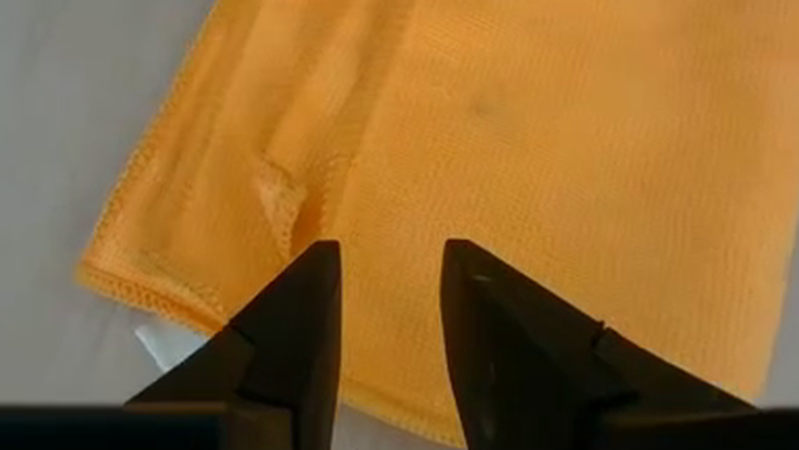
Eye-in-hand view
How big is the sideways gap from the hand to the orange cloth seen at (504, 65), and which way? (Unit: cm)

4.0 cm to the right.

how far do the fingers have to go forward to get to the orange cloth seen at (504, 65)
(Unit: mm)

93 mm.

